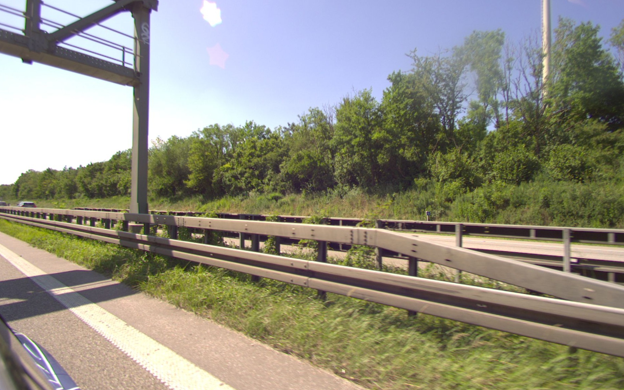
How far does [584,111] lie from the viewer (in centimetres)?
3013

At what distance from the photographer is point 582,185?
73.3ft

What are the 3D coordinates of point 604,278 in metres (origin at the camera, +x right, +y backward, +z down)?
(2.06, -2.37, 0.57)

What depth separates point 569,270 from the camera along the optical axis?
2.49 m

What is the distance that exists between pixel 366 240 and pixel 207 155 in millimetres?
41984

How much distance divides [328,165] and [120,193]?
2293 inches

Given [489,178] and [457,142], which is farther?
[457,142]

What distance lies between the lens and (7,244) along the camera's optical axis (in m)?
11.3

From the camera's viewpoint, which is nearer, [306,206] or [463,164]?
[463,164]

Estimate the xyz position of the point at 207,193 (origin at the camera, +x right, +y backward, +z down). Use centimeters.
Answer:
(-1657, -5307, -16)

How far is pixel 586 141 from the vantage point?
25.2 meters

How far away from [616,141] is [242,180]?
40.8m

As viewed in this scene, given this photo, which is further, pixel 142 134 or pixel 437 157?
pixel 437 157

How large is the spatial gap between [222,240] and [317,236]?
19.0 ft

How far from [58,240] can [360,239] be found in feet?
39.2

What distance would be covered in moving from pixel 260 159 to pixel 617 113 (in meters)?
38.5

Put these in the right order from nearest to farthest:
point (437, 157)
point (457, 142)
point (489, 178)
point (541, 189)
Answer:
1. point (541, 189)
2. point (489, 178)
3. point (437, 157)
4. point (457, 142)

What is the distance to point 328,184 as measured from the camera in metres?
37.8

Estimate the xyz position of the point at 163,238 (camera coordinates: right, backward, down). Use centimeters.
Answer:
(-493, -1110, 140)

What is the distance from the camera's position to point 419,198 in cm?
2864

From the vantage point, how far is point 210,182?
54330 millimetres

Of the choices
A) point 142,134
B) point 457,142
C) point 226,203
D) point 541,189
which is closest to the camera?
point 142,134

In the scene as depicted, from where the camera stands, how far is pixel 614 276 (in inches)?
94.0
